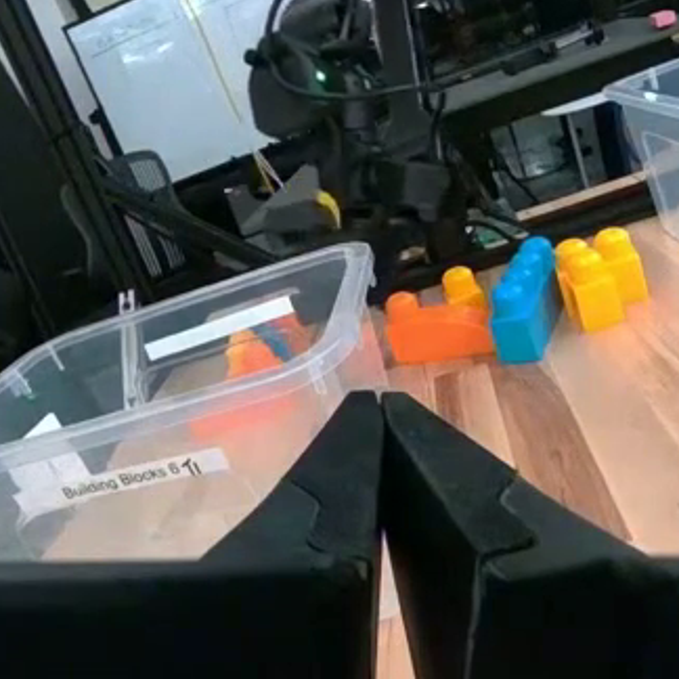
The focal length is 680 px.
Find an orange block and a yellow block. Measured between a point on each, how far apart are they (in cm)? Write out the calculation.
Orange block: at (441, 332), depth ~ 57.7 cm
Yellow block: at (612, 242), depth ~ 54.2 cm
Difference across the image ~ 15.0 cm
Depth difference = 57.7 - 54.2 = 3.5 cm
Distance = sqrt(difference across the image**2 + depth difference**2) = sqrt(15.0**2 + 3.5**2) = 15.4 cm
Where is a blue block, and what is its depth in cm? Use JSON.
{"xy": [529, 304], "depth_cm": 52.1}
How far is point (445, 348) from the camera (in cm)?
58.0
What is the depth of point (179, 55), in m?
3.515
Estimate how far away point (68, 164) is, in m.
0.748
